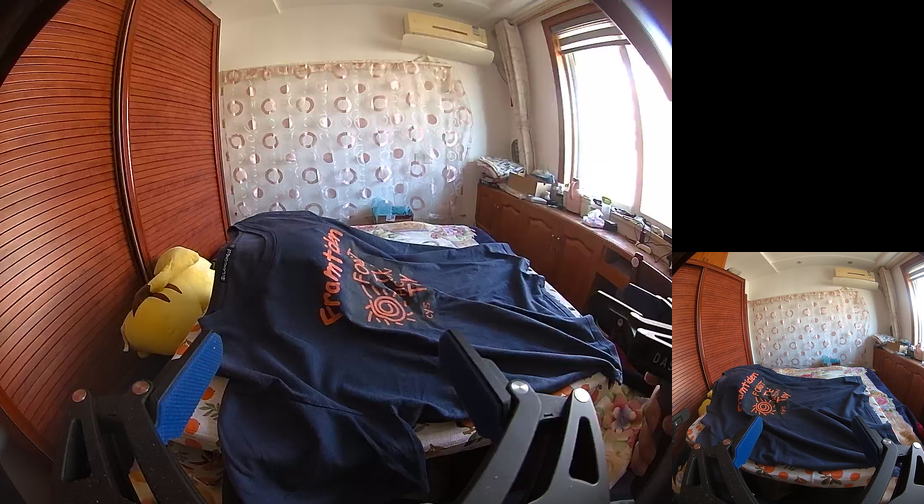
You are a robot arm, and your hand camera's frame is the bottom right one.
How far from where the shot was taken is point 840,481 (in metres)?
0.168

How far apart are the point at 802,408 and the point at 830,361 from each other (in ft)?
6.063

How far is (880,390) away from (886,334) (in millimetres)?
1545

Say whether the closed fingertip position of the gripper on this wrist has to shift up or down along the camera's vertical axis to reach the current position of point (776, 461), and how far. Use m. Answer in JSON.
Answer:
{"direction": "down", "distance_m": 0.135}

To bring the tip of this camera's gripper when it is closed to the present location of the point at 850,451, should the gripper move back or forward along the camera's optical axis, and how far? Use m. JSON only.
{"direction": "forward", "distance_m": 0.078}

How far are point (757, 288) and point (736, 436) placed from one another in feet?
9.022

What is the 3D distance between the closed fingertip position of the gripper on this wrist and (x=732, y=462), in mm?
92

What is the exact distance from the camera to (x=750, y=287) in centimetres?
189.4

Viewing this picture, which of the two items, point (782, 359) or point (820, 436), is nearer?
point (820, 436)

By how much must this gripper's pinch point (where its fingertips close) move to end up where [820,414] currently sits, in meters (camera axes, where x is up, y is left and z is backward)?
(-0.066, -0.053, -0.211)

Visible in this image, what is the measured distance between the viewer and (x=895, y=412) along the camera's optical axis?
0.601 metres

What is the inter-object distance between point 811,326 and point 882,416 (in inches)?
79.90

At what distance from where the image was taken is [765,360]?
8.085 feet

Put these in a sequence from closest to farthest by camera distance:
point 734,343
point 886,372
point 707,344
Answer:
point 707,344
point 734,343
point 886,372

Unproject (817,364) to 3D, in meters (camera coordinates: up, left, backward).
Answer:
(0.253, -0.361, -2.310)

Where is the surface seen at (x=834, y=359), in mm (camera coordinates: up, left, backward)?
(344, -674, -2132)

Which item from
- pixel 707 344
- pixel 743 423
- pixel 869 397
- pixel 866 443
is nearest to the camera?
pixel 866 443

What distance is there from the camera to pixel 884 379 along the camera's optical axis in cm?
161.1

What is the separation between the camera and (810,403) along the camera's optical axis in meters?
0.421

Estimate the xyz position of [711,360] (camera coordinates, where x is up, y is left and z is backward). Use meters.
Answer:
(0.158, 0.764, -0.848)

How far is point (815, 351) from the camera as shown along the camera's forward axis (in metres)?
2.220

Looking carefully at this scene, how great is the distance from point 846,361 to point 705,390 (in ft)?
7.143

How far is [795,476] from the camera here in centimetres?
19.1

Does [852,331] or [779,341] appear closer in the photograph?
[852,331]

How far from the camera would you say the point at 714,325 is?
84.0 cm

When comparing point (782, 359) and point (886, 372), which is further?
point (782, 359)

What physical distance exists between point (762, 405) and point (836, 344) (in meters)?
2.004
